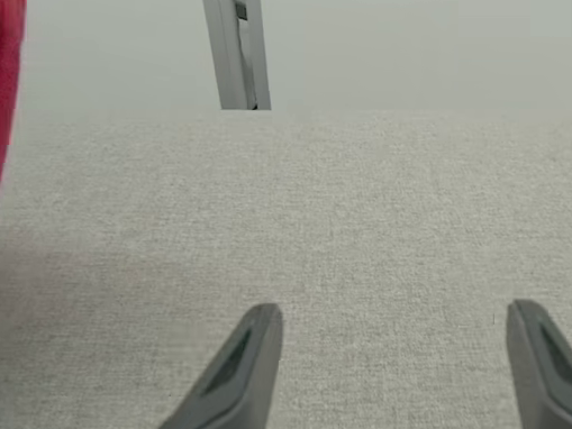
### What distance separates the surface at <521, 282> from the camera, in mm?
243 mm

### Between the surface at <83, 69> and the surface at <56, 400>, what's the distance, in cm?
47.0 cm

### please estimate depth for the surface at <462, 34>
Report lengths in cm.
55.8 cm

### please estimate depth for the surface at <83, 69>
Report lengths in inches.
23.9 in

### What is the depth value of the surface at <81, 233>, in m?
0.286 m

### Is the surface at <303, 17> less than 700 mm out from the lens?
yes

